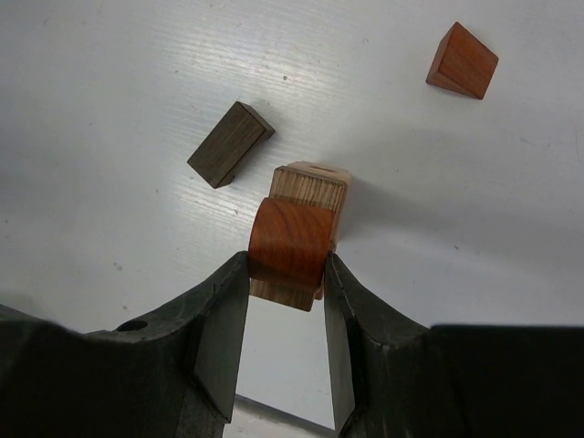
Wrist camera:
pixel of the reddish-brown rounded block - 290,239
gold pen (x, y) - can't see any gold pen
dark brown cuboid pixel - 230,144
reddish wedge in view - Y
